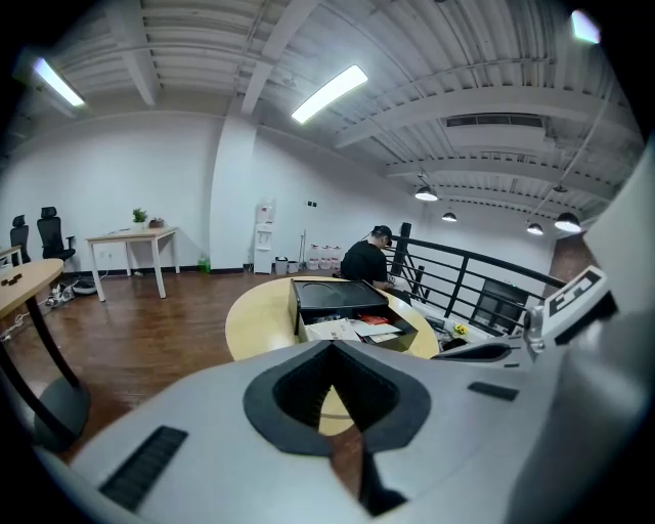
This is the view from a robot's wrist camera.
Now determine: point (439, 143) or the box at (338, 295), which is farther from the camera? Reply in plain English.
Point (439, 143) lies farther out.
